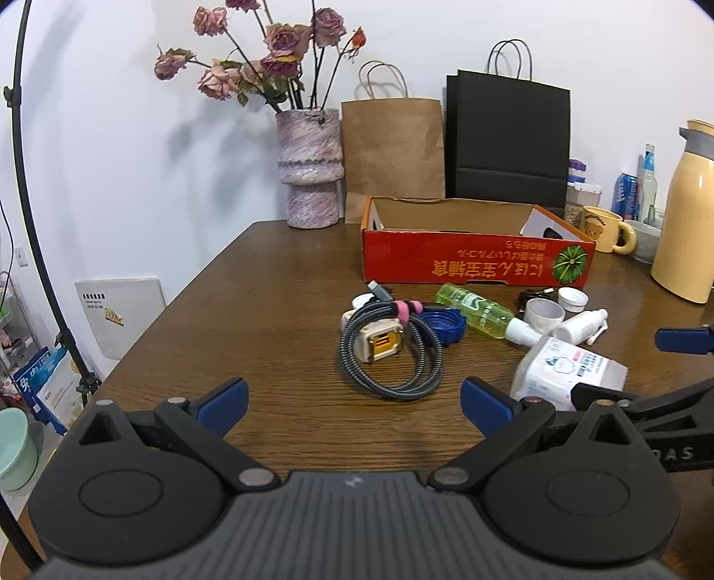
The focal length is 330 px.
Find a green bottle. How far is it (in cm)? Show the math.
Location: (484, 315)
Opposite edges: (481, 331), (496, 302)
Size in the image = sqrt((496 - 481)^2 + (331 - 302)^2) = 33 px
True size: about 3.2 cm
Distance = focal length * true size / size in the image = 330 * 3.2 / 33 = 32.0 cm
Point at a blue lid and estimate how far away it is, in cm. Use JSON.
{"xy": [447, 323], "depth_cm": 32.5}
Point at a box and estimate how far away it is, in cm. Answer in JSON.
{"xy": [413, 240], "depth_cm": 39.9}
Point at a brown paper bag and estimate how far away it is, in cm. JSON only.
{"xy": [392, 139], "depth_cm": 62.0}
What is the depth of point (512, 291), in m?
0.408
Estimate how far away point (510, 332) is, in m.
0.294
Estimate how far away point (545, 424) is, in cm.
7.8
